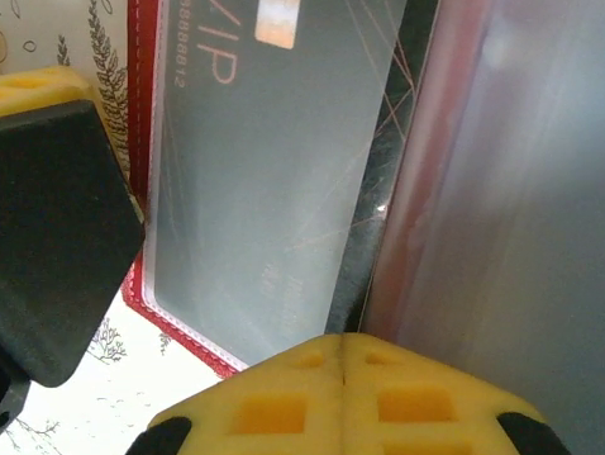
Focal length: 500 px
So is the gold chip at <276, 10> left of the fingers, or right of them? Looks like left.
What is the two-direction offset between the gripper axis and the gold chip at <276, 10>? The gripper should go 11 mm left and 60 mm up.
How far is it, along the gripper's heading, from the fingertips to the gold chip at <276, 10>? 20 mm in the pointing direction.
